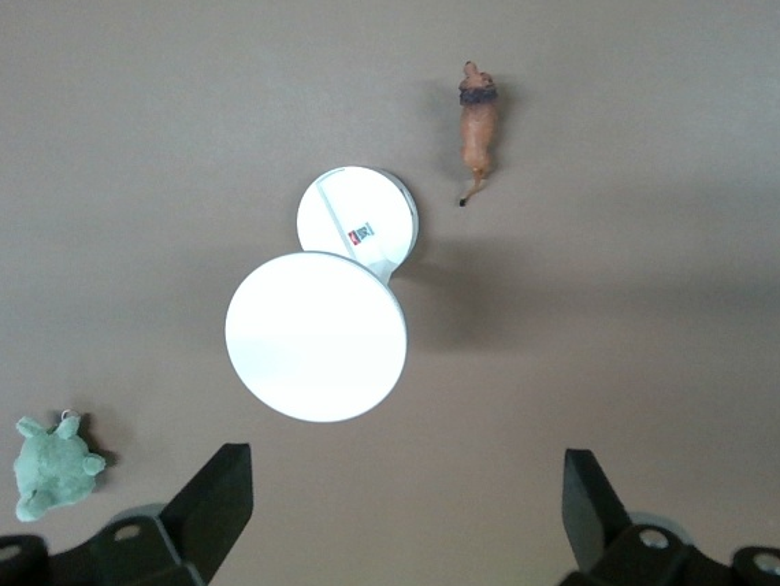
**Is it the white lamp or the green plush toy that's farther from the camera?**
the green plush toy

**Give your best guess for how wide the white lamp is. (Unit: centimeters) Say it as you would aloud.**
ten centimetres

